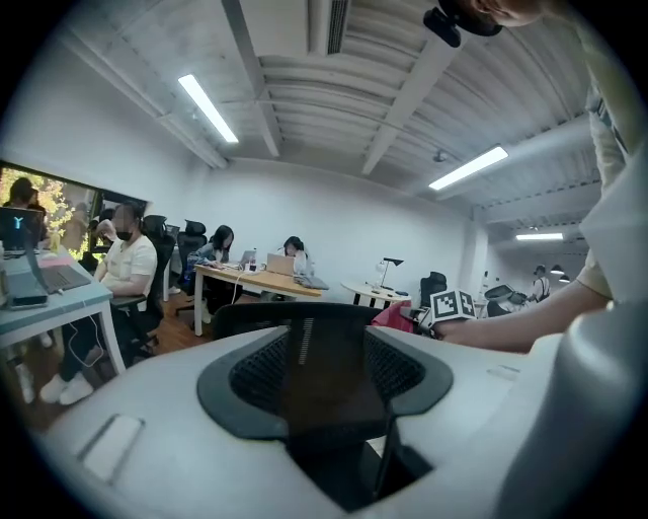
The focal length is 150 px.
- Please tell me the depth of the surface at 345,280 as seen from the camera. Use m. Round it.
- Around 2.75 metres.
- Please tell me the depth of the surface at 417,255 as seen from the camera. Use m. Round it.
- Around 2.80 metres.
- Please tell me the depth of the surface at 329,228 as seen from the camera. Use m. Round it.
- Around 2.67 metres.
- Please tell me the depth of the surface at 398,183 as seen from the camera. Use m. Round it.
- Around 2.62 metres.
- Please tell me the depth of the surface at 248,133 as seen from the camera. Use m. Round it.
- Around 2.16 metres.
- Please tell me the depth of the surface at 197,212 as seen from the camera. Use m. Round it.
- Around 2.46 metres.
